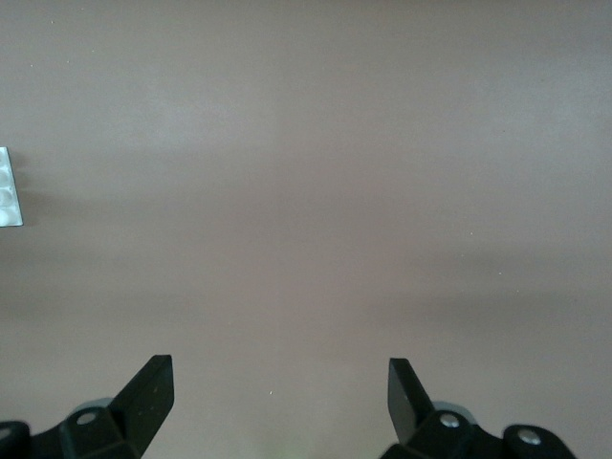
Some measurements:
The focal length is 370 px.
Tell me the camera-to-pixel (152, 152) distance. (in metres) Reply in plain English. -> Its depth is about 0.580 m.
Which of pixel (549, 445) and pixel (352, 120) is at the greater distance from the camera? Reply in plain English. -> Pixel (352, 120) is the farther one.
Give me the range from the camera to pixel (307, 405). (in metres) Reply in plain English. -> About 0.642 m from the camera.
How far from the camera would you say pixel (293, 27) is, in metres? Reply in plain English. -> 0.536 m.
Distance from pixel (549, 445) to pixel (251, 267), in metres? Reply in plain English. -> Roughly 0.534 m in a straight line.
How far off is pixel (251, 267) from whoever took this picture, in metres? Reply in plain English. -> Estimated at 0.604 m.
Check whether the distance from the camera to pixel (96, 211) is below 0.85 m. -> Yep.
